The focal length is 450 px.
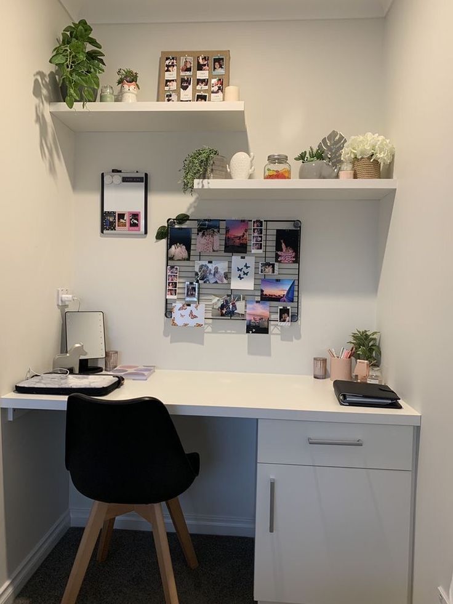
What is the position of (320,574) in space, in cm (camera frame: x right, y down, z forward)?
(35, 102, 170)

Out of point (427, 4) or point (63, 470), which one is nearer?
point (427, 4)

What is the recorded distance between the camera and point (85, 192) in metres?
2.34

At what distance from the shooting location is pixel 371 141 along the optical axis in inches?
76.8

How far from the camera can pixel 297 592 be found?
5.63 feet

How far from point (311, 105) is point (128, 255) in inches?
46.3

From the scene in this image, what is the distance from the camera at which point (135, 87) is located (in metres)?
2.15

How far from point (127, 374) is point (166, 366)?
257 millimetres

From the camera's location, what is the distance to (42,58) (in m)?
1.96

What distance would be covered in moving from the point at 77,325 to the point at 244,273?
865 mm

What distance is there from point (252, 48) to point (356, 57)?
0.51 meters

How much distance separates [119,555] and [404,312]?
169 cm

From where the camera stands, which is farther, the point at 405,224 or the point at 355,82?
the point at 355,82

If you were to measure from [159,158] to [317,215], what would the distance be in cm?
85

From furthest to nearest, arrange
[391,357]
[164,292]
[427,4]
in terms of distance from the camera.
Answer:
1. [164,292]
2. [391,357]
3. [427,4]

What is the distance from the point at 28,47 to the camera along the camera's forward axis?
72.4 inches

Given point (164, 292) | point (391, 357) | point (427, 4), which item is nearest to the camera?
point (427, 4)

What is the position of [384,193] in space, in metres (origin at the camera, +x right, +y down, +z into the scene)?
(0.72, -0.49, 2.06)

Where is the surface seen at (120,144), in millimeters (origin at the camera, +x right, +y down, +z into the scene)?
(-540, -799, 2311)

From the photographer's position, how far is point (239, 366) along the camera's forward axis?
2305 millimetres

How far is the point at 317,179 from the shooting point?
1992mm

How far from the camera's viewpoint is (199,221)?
7.50 feet
